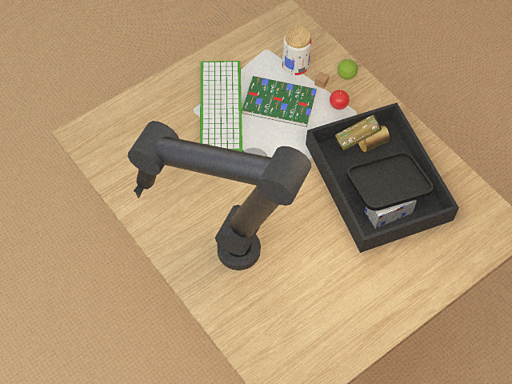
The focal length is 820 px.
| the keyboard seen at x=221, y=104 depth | 8.5 feet |
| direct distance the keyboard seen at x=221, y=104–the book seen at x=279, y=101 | 0.6 feet |
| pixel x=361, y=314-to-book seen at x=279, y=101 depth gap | 1.2 feet |
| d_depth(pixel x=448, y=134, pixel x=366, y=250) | 3.4 feet |
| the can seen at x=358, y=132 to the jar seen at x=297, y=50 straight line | 1.1 feet |
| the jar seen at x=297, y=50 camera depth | 8.4 feet |
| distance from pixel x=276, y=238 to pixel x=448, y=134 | 4.2 feet |
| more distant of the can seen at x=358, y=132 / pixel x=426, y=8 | Pixel x=426, y=8 |
